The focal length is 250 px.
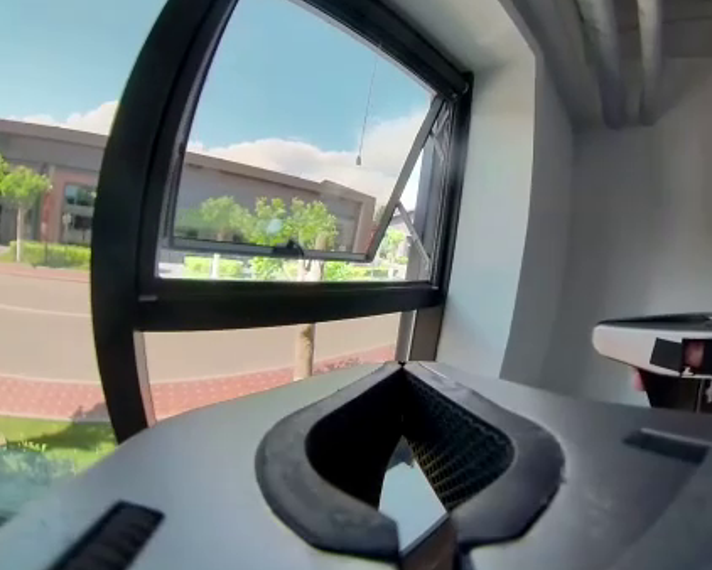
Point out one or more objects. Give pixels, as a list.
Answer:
- window (280, 297)

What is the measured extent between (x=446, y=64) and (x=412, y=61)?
6.17 inches

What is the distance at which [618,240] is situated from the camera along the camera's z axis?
1000 millimetres

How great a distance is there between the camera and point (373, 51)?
0.59 m

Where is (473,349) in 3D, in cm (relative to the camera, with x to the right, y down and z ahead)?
(38.8, 23.2, 80.9)

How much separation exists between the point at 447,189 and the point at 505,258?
31.6cm

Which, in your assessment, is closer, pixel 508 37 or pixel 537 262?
pixel 508 37

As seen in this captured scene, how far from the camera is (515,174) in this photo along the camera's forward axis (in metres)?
0.65

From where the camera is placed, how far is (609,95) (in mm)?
687

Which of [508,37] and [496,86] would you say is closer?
[508,37]

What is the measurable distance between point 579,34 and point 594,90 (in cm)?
43.8

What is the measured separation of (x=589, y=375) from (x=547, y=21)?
1.89 metres

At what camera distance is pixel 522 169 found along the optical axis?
0.62 meters

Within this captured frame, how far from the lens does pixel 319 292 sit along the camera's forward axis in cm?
62.7

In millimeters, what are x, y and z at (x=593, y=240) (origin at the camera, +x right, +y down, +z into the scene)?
(1409, -217, 1119)

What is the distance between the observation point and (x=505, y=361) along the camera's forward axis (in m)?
0.74

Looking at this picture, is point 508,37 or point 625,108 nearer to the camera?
point 508,37

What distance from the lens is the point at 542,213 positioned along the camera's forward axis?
73.7 centimetres
